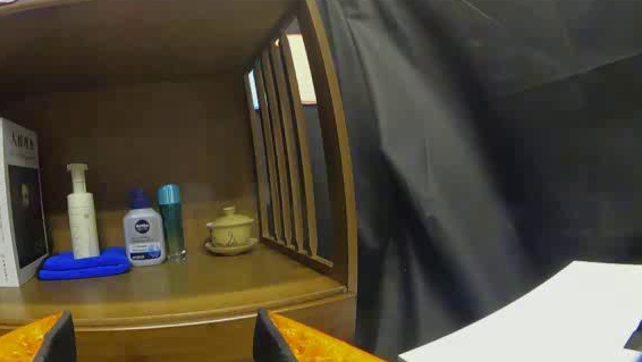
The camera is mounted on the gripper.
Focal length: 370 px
Depth reading at the countertop located at (161, 289)? Roughly is fine. Write numbers in words.
thirty-nine centimetres
Tell me the distance from the camera to point (174, 73). Roughly is fine. Write numbers in words.
sixty-one centimetres
Which sits closer to the camera, the folded blue cloth located at (84, 267) or the small white bottle located at (144, 232), in this frame?
the folded blue cloth
